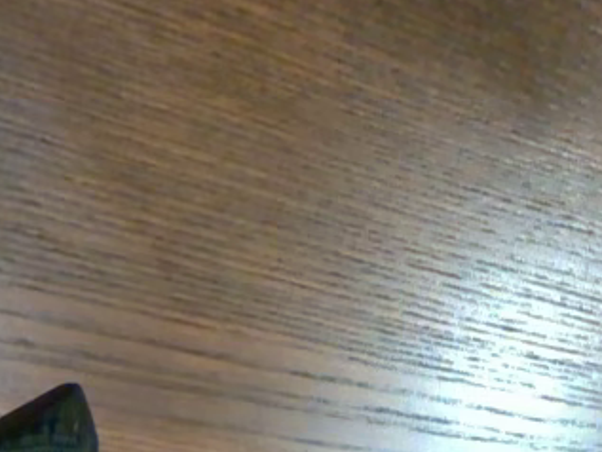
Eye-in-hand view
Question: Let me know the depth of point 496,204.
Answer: 115 millimetres

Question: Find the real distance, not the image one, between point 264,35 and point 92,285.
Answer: 62 millimetres

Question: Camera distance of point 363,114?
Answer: 108 millimetres

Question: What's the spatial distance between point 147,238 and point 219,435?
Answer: 56 millimetres

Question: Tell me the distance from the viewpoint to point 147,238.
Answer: 124 millimetres

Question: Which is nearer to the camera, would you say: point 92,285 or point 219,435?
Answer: Point 92,285

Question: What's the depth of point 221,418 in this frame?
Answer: 149 millimetres

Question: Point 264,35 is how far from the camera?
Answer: 102 millimetres

